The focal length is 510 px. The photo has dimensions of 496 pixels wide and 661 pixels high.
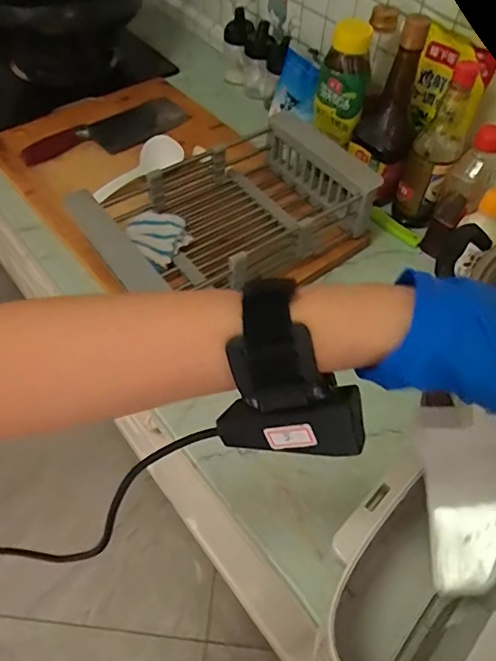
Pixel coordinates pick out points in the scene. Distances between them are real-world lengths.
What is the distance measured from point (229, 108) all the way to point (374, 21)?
1.471 ft

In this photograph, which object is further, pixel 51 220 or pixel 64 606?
pixel 64 606

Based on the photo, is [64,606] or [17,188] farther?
[64,606]

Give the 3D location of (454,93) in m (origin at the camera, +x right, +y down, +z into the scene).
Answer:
(0.263, -0.301, 0.654)

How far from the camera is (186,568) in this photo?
127.4 cm

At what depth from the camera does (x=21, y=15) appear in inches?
33.15

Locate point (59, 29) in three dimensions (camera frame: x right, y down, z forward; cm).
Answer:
(-32.8, -52.5, 89.7)

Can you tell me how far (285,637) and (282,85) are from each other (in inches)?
40.27

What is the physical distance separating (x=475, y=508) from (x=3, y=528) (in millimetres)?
1295

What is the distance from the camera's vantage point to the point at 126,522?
52.97 inches

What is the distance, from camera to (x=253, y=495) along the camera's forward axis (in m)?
0.563

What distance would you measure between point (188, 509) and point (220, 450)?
0.608 meters

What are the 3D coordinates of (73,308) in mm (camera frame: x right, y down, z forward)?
(-79, -10, 231)

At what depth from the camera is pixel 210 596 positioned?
1.221 meters

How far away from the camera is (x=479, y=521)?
0.356 metres

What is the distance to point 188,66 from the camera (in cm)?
104.7

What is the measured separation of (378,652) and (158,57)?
1.107 m

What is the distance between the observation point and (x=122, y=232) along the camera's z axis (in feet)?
2.385

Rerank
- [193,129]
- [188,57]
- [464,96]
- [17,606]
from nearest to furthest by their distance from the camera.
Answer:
[464,96] → [193,129] → [188,57] → [17,606]

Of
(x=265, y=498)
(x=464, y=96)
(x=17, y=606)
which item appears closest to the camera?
(x=265, y=498)

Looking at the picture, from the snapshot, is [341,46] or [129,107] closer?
[341,46]

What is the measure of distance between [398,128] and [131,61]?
0.617m

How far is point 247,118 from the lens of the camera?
113.6 centimetres
